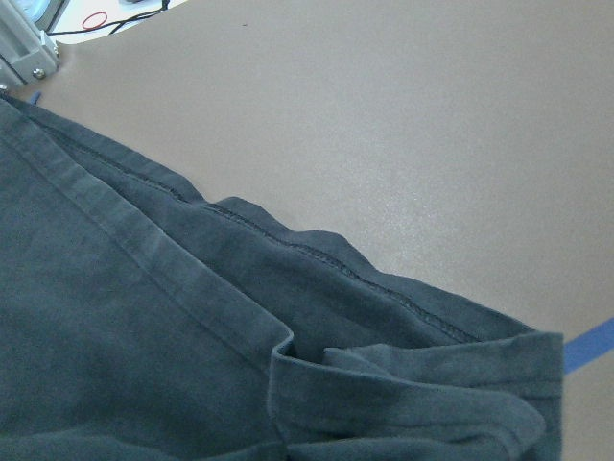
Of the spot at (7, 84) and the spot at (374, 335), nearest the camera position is the spot at (374, 335).
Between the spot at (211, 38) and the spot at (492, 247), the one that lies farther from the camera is the spot at (211, 38).
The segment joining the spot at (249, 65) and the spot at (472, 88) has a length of 15.9 centimeters.
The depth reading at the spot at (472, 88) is 26.7 centimeters.
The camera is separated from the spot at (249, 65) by 32.9 centimeters.
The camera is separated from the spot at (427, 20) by 31.2 centimeters.
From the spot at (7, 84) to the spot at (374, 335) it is 36.7 centimeters.
